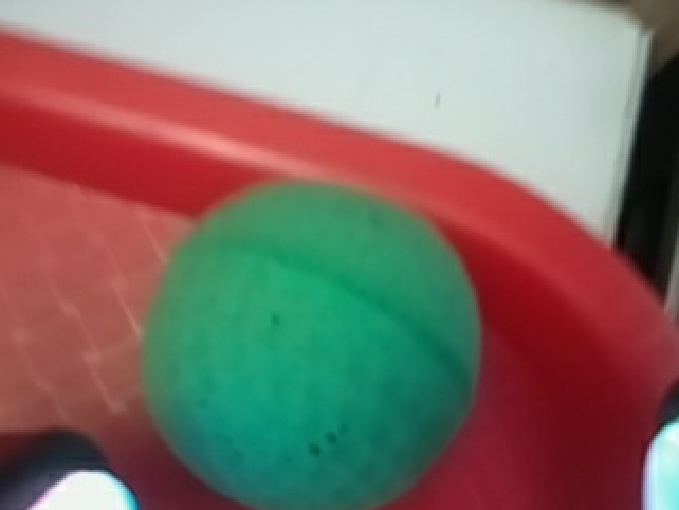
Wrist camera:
**Question:** Determine whether point x=529, y=113 is positioned at a distance of less than 30 cm from the camera. (Y/N)
**Answer:** Y

**Question:** depth of point x=504, y=231
In centimeters, please.
**Answer:** 9.3 cm

**Question:** quick q: point x=280, y=278 farther from cam than point x=506, y=318? (Y/N)
**Answer:** N

**Question:** Determine the distance from point x=106, y=117 to point x=127, y=293. In centimeters, please.
**Answer:** 2.7 cm

**Question:** I need to know if point x=127, y=293 is closer than 16 cm to the camera. (Y/N)
**Answer:** Y

**Question:** Which of the two, point x=106, y=117 or point x=553, y=28, is further from the camera?
**Answer:** Point x=553, y=28

